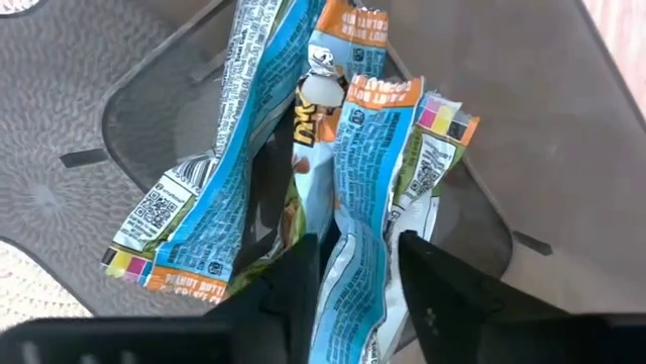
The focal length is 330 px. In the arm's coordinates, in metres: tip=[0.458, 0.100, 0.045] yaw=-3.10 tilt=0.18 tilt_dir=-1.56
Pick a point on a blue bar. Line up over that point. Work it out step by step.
Blue bar: pixel (355, 252)
Spot straight below the gripper: (355, 242)
Offset right in the image ≈ -0.001 m
Offset up in the image ≈ 0.001 m
Image right, in the arm's axes = (cos(yaw), sin(yaw)) = (cos(-3.10), sin(-3.10)) = (-0.999, -0.042)
Image up, in the arm's axes = (-sin(yaw), cos(yaw)) = (0.042, -0.999)
Move = offset right · image right + offset up · image up = -0.001 · (-0.999, -0.042) + 0.001 · (0.042, -0.999) = (0.001, -0.001) m
New position = tip + move = (0.458, 0.100) + (0.001, -0.001) = (0.459, 0.099) m
Length of the move = √(0.001² + (-0.001)²) = 0.001 m
Already lined up (within 0.02 m)? 0.001 < 0.02, so yes
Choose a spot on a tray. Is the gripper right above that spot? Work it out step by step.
Tray: pixel (151, 111)
Spot straight below the gripper: (355, 242)
Offset right in the image ≈ -0.085 m
Offset up in the image ≈ 0.046 m
Image right, in the arm's axes = (cos(yaw), sin(yaw)) = (cos(-3.10), sin(-3.10)) = (-0.999, -0.042)
Image up, in the arm's axes = (-sin(yaw), cos(yaw)) = (0.042, -0.999)
Move = offset right · image right + offset up · image up = -0.085 · (-0.999, -0.042) + 0.046 · (0.042, -0.999) = (0.087, -0.042) m
New position = tip + move = (0.458, 0.100) + (0.087, -0.042) = (0.545, 0.058) m
Length of the move = √(0.087² + (-0.042)²) = 0.097 m
Lined up (within 0.02 m)? 0.097 ≥ 0.02, so no
